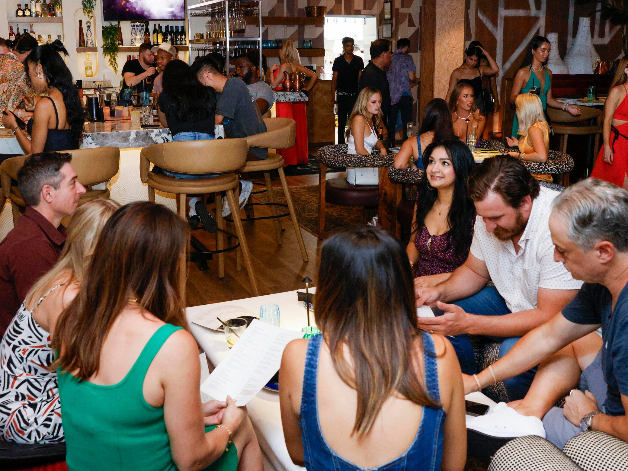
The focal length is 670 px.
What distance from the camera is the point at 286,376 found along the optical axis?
1421mm

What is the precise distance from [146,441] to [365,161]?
3311 millimetres

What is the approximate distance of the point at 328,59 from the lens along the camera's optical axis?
39.9ft

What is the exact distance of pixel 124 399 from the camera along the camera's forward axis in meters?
1.53

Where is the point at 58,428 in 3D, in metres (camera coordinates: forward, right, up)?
(2.03, -0.77, -0.58)

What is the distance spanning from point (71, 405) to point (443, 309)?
1.29 m

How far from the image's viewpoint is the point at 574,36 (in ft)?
33.1

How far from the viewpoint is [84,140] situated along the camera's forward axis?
4656mm

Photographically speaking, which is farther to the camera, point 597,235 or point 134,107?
point 134,107

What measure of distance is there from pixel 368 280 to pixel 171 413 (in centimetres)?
58

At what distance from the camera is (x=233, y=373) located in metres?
2.03

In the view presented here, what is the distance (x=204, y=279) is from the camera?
4.78m

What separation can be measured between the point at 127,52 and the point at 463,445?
31.0ft

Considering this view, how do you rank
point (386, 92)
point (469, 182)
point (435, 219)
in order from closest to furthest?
1. point (469, 182)
2. point (435, 219)
3. point (386, 92)

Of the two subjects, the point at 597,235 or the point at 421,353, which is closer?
the point at 421,353

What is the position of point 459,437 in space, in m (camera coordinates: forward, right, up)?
(1.45, 0.32, -0.44)

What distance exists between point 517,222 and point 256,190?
17.2 feet

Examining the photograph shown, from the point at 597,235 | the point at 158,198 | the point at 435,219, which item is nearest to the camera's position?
the point at 597,235

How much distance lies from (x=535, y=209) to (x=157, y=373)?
1563mm

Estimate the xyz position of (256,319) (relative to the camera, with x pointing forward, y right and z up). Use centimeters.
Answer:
(237, -20, -30)

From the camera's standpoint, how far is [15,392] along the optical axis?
2005mm

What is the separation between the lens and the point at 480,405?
1.89 m

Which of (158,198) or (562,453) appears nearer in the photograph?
(562,453)
